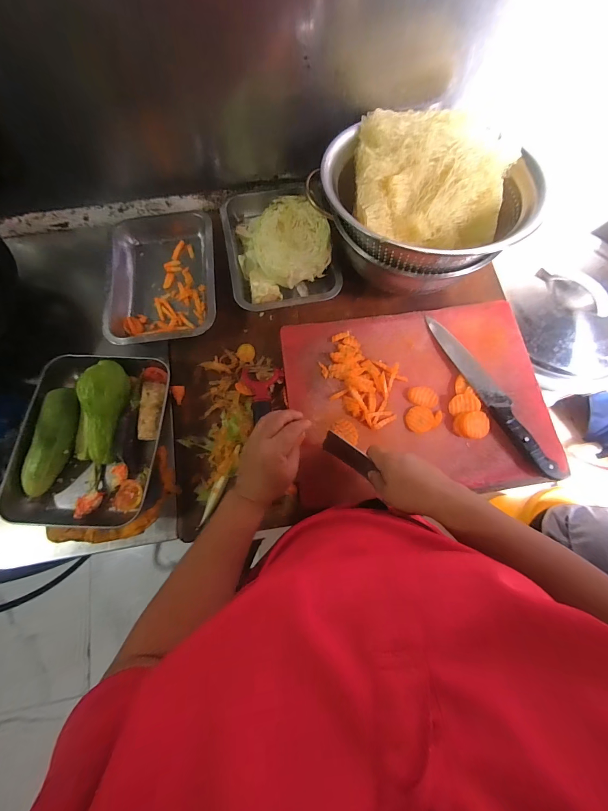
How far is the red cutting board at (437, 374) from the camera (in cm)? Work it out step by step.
Endpoints: (297, 485), (565, 453)
Real size ≈ 42.2 cm
Size in pixels = sqrt((565 - 297)^2 + (485 - 453)^2) = 270 px
Focal length ≈ 320 px
Distance from the camera = focal length * real size / size in pixels = 320 * 42.2 / 270 = 50.0 cm
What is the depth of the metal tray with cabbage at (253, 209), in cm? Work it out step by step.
Endpoints: (271, 189), (291, 306)
Real size ≈ 20.8 cm
Size in pixels = sqrt((291 - 271)^2 + (306 - 189)^2) = 119 px
Distance from the camera = focal length * real size / size in pixels = 320 * 20.8 / 119 = 55.9 cm
